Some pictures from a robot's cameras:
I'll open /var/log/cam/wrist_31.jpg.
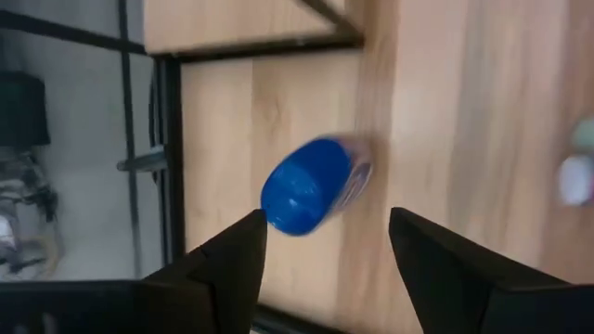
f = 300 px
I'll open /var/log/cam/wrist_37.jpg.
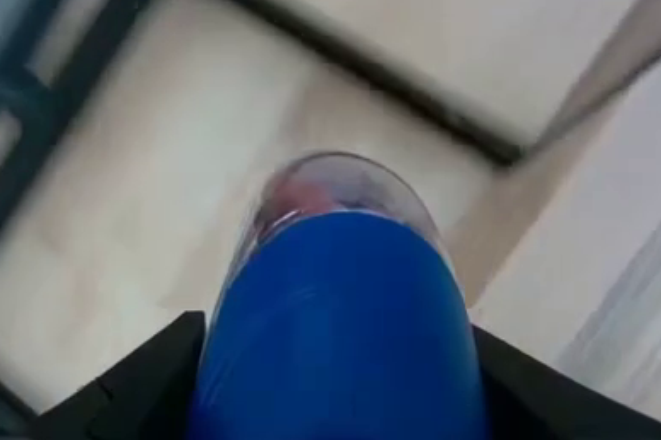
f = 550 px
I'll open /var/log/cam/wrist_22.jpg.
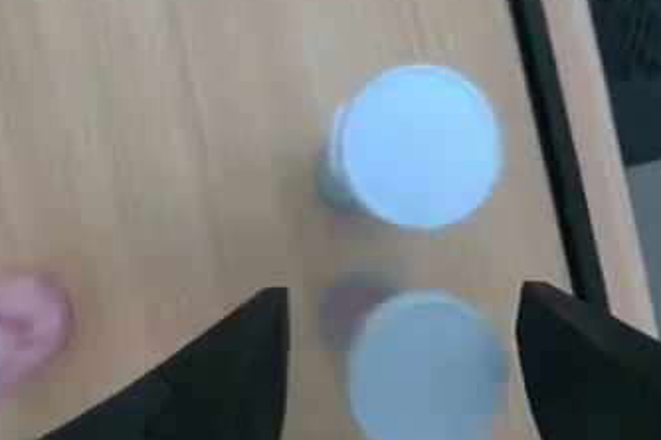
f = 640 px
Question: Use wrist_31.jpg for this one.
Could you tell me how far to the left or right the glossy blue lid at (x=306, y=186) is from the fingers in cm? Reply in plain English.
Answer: Probably 0.7 cm to the left.

